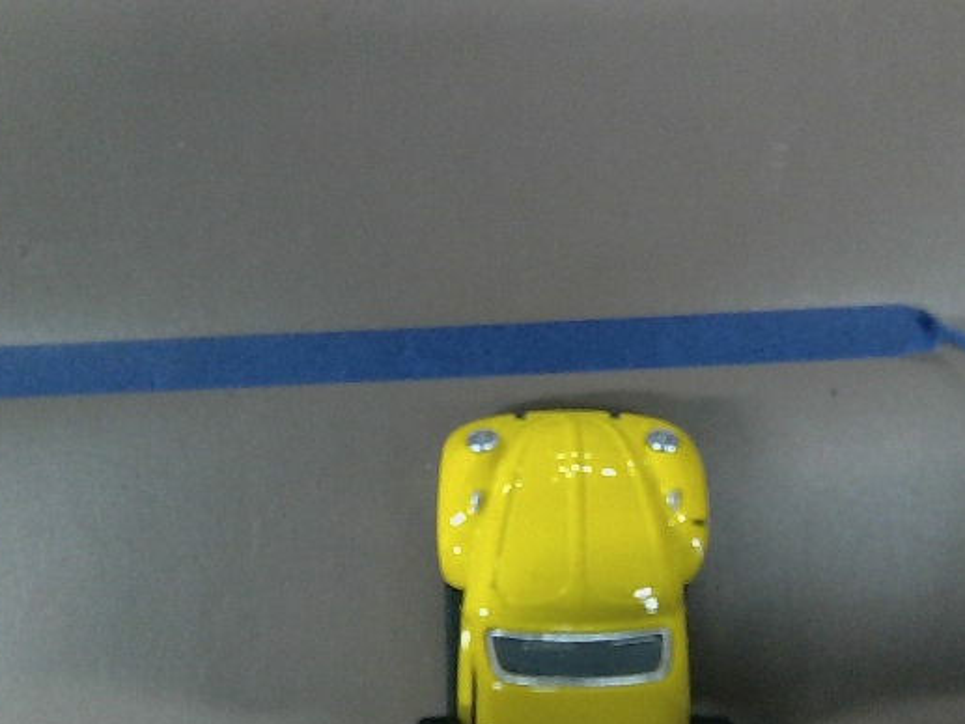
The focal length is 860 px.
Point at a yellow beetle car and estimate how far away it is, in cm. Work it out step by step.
Location: (566, 614)
Edge pixels: (458, 653), (687, 653)
Span in the image = 687 − 458 = 229 px
Real span ≈ 3.9 cm
Distance = focal length × real span / span in the image = 860 × 3.9 / 229 = 14.6 cm
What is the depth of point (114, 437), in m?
0.170
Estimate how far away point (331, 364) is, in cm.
16.8
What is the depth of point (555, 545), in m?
0.145
